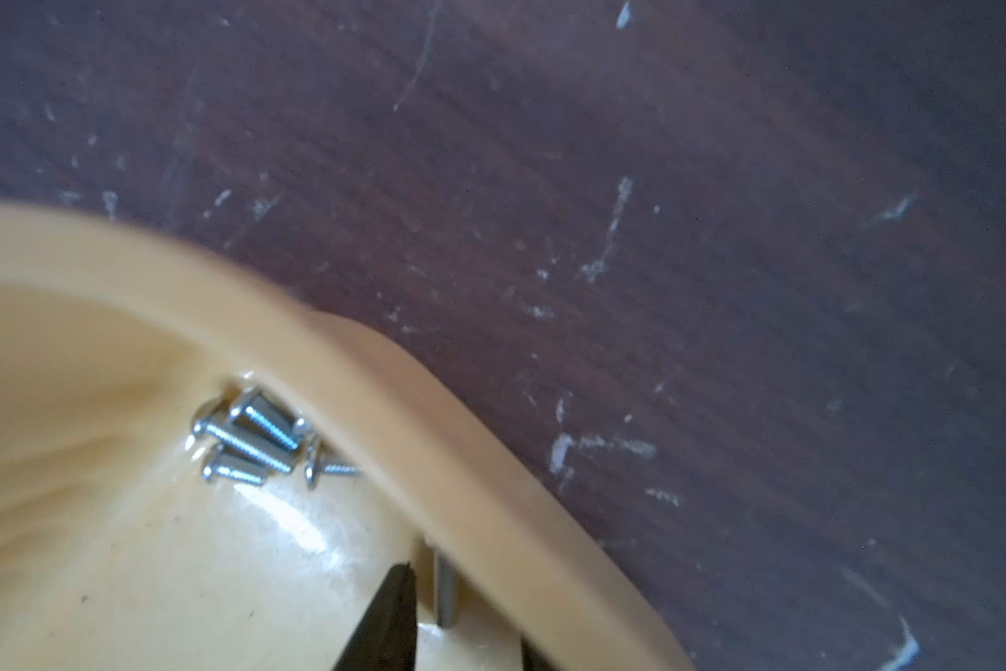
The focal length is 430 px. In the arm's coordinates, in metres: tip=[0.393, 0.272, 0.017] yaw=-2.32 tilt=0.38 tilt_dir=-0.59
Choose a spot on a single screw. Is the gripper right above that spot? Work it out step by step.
Single screw: at (446, 593)
Going straight down, the gripper lands at: (463, 588)
Error right in the image ≈ -0.004 m
Error up in the image ≈ -0.001 m
Image right, in the arm's axes = (cos(yaw), sin(yaw)) = (cos(-2.32), sin(-2.32)) = (-0.681, -0.732)
Image up, in the arm's axes = (-sin(yaw), cos(yaw)) = (0.732, -0.681)
Move = error right · image right + error up · image up = -0.004 · (-0.681, -0.732) + (-0.001) · (0.732, -0.681) = (0.002, 0.004) m
New position = tip + move = (0.393, 0.272) + (0.002, 0.004) = (0.395, 0.276) m
Distance to move = √(0.002² + 0.004²) = 0.004 m
Lined up (within 0.02 m)? 0.004 < 0.02, so yes
